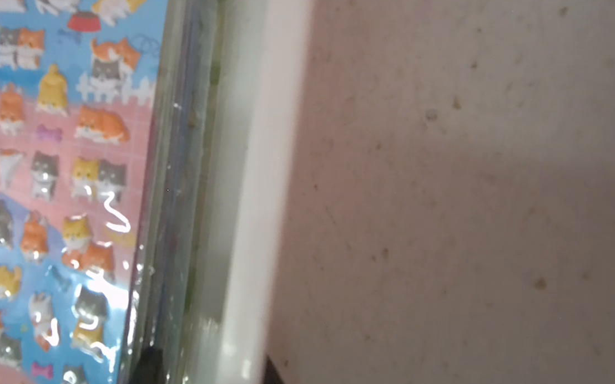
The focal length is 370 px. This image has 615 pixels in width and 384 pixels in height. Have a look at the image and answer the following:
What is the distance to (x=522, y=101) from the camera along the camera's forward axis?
4.32 inches

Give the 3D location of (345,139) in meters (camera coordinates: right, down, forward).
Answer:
(0.010, -0.014, 0.113)

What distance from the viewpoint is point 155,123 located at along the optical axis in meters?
0.09

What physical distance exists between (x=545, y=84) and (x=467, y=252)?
0.141 ft

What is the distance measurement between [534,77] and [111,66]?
0.346ft

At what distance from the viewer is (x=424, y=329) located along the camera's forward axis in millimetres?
116

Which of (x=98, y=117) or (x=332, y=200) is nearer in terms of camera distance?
(x=98, y=117)

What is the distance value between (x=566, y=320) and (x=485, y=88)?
5.6cm

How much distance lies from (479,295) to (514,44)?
0.198 feet

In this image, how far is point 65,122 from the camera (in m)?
0.09

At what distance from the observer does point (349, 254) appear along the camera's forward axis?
0.12m

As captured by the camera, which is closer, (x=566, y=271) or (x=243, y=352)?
(x=243, y=352)

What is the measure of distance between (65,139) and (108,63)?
0.02 m

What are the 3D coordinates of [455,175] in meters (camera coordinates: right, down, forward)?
(0.037, -0.005, 0.112)

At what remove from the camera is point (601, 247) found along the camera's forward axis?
0.11 metres

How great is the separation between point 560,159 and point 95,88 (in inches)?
4.59

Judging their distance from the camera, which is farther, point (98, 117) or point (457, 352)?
point (457, 352)

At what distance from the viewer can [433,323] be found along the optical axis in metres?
0.12

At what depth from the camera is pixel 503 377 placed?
0.12 metres

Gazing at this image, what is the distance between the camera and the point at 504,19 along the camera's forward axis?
108 mm

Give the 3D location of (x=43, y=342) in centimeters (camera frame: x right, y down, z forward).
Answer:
(-7.3, 4.0, 9.2)
